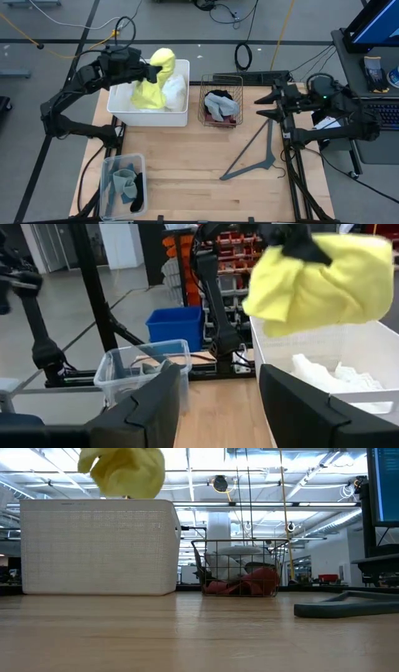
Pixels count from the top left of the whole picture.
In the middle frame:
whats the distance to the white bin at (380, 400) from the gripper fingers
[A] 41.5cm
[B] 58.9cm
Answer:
[A]
